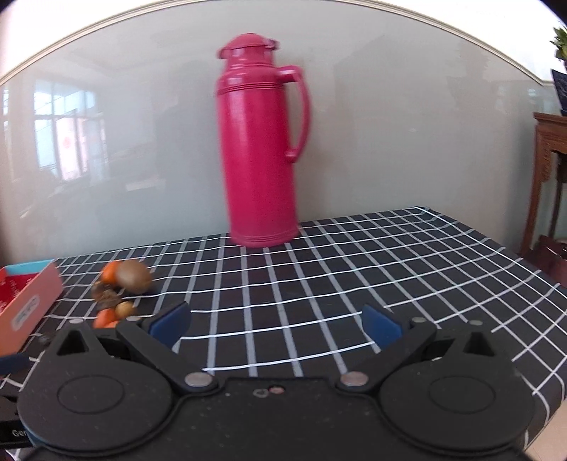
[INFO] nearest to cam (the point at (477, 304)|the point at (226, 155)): the point at (477, 304)
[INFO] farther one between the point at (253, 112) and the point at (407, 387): the point at (253, 112)
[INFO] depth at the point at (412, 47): 468 mm
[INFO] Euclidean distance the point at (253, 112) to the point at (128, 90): 304 mm
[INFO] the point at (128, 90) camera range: 428 mm
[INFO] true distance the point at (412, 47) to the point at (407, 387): 744 mm
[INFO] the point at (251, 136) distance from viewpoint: 404 mm
